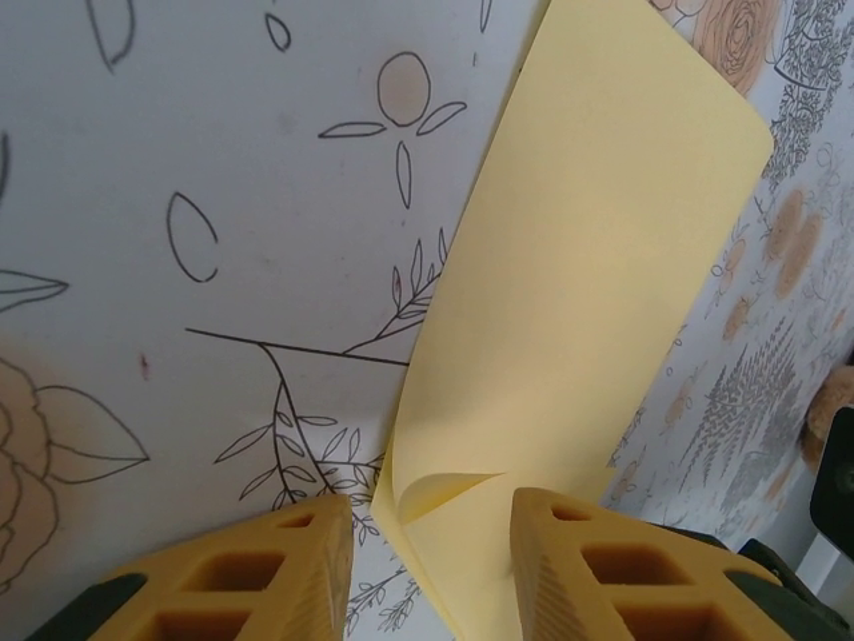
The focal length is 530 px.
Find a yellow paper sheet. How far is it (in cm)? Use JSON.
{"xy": [627, 156], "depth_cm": 11.1}
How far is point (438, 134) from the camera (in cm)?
7.7
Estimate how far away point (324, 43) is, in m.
0.061
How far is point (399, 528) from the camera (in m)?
0.109
